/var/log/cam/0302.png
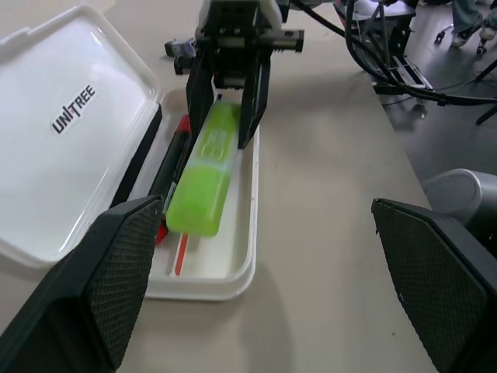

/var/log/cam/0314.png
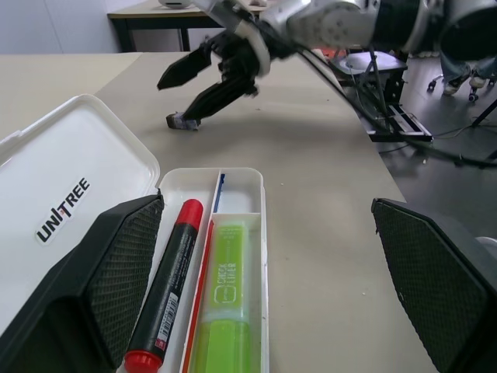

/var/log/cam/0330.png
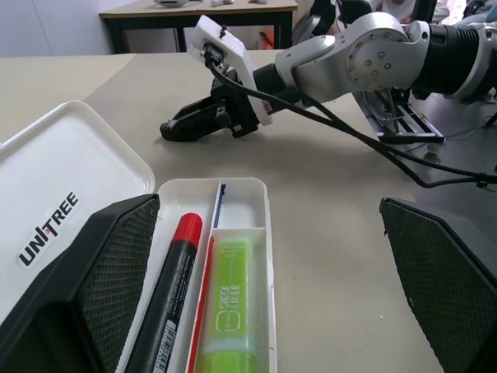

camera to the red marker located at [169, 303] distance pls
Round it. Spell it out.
seventeen centimetres
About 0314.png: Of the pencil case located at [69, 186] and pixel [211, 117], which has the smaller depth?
the pencil case located at [69, 186]
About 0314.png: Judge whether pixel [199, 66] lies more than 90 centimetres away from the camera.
no
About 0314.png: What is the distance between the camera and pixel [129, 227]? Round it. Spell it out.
seven centimetres
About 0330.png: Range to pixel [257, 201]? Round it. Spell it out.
twenty-five centimetres
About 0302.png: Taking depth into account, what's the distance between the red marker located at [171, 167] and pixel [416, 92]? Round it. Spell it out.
twenty-five centimetres
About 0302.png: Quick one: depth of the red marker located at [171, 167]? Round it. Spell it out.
twenty centimetres
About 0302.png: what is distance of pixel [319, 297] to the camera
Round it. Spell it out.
fifteen centimetres
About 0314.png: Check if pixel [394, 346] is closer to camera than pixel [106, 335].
no
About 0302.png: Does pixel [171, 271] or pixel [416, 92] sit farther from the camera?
pixel [416, 92]
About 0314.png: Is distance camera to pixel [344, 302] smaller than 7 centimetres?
no
